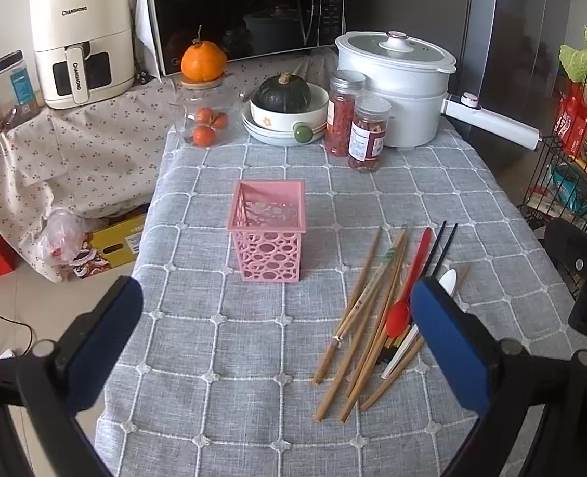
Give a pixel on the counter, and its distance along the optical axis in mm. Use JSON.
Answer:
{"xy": [238, 409], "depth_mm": 272}

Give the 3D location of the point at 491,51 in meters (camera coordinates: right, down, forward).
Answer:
(0.454, -0.393, 0.521)

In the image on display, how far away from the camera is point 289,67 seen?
0.700 metres

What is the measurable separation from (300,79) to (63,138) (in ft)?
1.686

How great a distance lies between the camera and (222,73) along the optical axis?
1.639 ft

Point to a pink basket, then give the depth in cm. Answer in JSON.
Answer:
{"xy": [269, 237], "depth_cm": 31.7}

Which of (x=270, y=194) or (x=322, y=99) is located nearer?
(x=270, y=194)

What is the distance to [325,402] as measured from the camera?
27.4cm

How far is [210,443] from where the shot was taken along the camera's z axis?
244 millimetres

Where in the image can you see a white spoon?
(446, 281)

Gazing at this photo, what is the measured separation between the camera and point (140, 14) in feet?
1.584

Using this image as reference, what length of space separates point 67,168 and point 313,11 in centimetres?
65.7

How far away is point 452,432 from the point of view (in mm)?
244

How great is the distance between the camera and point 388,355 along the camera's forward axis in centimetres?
30.6

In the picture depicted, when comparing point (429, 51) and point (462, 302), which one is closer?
point (462, 302)

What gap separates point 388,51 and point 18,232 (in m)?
0.929

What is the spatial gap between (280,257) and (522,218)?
41.7 centimetres

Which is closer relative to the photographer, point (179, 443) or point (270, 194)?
point (179, 443)

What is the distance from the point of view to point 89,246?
66.1cm

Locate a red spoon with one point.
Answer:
(407,294)

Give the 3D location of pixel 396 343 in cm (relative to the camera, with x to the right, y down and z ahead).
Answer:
(10.9, 11.4, 31.5)
